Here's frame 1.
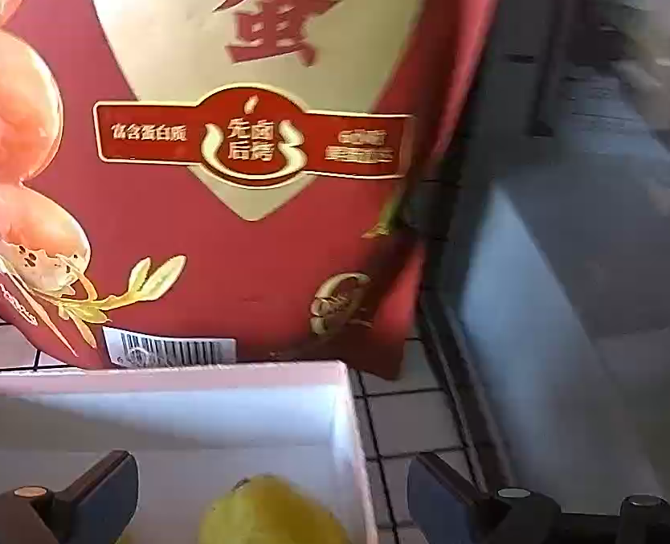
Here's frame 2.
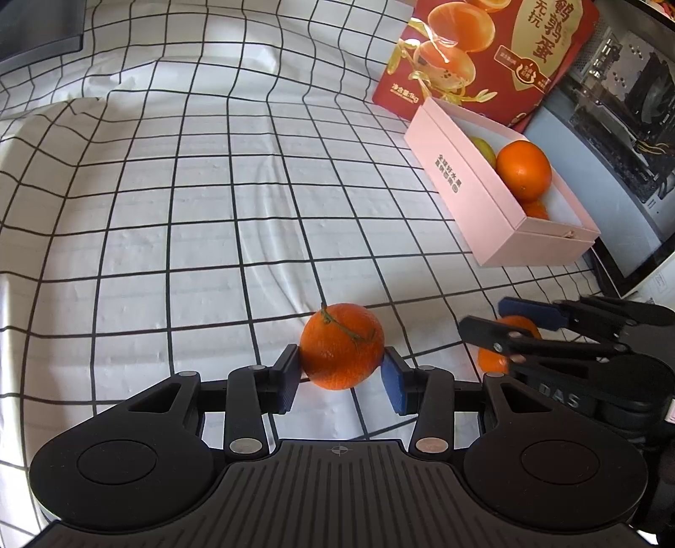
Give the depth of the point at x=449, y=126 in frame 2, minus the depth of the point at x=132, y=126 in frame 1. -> 0.075 m
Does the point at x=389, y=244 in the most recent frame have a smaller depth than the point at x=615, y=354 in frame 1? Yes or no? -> No
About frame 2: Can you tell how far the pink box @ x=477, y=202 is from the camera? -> 0.265 m
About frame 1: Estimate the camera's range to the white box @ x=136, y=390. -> 0.250 m
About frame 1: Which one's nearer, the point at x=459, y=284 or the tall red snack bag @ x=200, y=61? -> The tall red snack bag @ x=200, y=61
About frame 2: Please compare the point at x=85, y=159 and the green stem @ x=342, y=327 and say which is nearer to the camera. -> The green stem @ x=342, y=327
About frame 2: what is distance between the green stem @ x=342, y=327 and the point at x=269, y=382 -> 0.047 m
